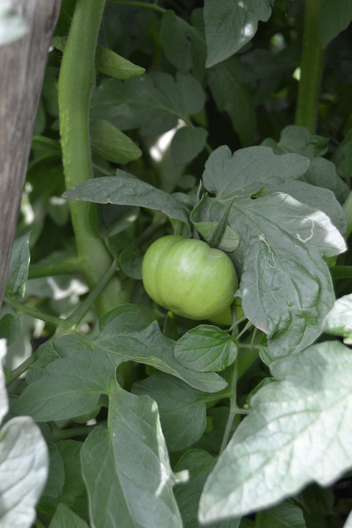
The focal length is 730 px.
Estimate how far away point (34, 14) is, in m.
0.341
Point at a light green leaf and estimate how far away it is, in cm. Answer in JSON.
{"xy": [147, 346], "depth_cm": 47.3}
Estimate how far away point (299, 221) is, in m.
0.445
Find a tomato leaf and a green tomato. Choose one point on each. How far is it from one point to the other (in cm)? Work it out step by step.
Tomato leaf: pixel (127, 195), depth ~ 44.4 cm
Green tomato: pixel (189, 276), depth ~ 45.4 cm
Difference in the image plane ~ 6.2 cm
Depth difference = 45.4 - 44.4 = 1.0 cm
Straight-line distance = sqrt(difference in the image plane**2 + depth difference**2) = sqrt(6.2**2 + 1.0**2) = 6.3 cm
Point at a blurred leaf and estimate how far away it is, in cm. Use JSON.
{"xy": [148, 101], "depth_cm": 60.1}
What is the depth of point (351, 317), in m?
0.384
